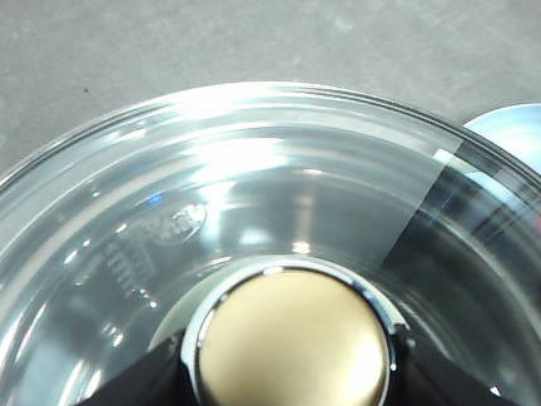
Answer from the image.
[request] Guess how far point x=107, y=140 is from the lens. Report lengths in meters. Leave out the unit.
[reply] 0.176
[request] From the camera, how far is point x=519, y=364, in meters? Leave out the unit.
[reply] 0.172
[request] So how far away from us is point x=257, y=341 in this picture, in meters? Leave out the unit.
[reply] 0.105
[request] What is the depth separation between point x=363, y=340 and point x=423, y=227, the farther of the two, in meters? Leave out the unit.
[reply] 0.080
